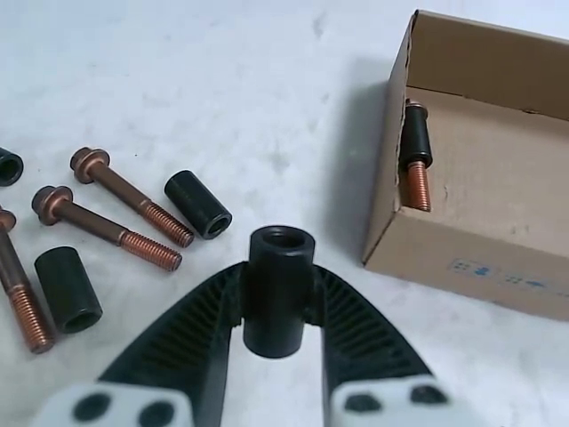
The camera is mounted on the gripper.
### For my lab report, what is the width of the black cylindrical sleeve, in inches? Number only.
0.8

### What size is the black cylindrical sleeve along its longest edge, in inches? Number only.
1.6

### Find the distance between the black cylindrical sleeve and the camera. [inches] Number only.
4.7

